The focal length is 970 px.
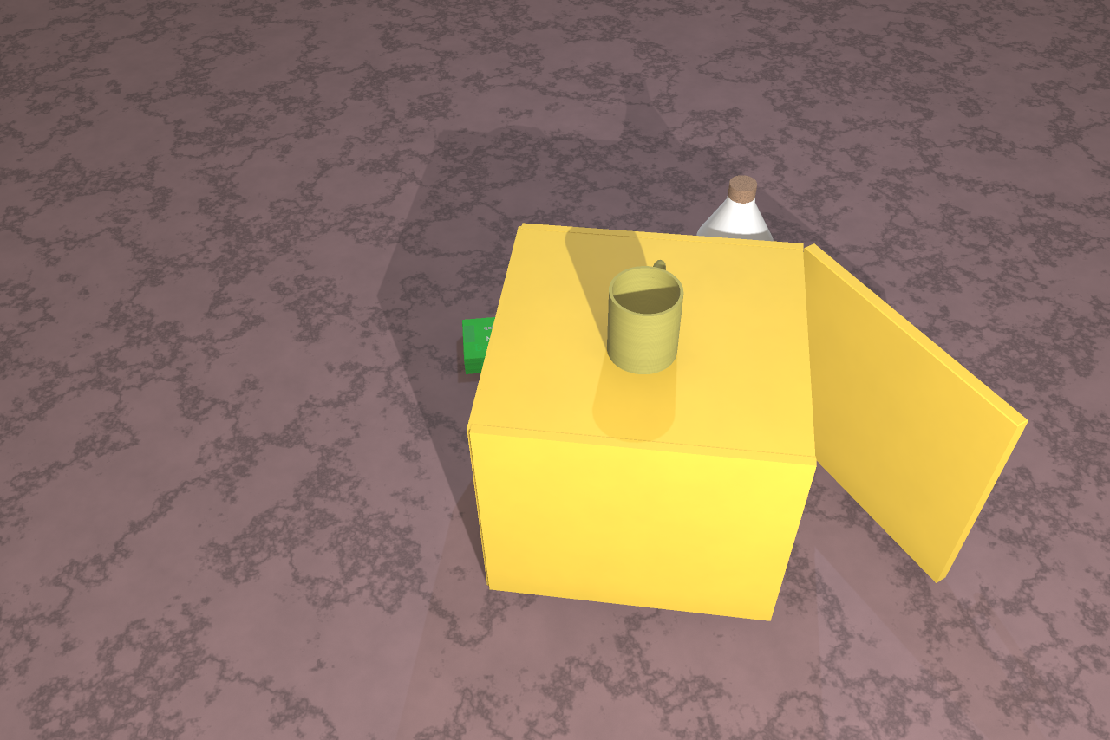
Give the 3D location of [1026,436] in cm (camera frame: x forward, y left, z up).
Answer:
(120.7, -58.7, -8.3)

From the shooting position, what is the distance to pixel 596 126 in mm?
1693

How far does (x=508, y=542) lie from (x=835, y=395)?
0.406 metres

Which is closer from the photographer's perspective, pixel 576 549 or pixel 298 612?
pixel 576 549

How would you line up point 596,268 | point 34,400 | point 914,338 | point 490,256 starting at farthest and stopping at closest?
point 490,256 → point 34,400 → point 596,268 → point 914,338

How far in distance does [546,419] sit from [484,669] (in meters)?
0.302

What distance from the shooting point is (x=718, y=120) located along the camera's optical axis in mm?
1699

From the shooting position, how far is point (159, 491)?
117.1 centimetres

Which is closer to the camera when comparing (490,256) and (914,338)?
(914,338)

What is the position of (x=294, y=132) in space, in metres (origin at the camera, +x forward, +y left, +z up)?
(1.697, 0.457, 0.417)

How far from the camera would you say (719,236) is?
42.66 inches

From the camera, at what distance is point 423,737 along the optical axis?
0.960m

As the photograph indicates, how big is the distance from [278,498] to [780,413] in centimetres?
61.6

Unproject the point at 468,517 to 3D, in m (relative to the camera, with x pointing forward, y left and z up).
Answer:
(1.138, 0.101, -0.174)

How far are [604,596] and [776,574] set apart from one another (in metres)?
0.189

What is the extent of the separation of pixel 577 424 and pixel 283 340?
0.619 m

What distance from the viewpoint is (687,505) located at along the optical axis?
2.980ft

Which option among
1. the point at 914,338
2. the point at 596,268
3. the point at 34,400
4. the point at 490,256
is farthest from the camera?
the point at 490,256

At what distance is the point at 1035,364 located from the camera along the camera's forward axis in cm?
129.0

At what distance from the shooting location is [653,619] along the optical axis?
104.4 centimetres

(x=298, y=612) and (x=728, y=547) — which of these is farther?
(x=298, y=612)

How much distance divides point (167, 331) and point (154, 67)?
0.758m

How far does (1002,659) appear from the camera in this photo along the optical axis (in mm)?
1006
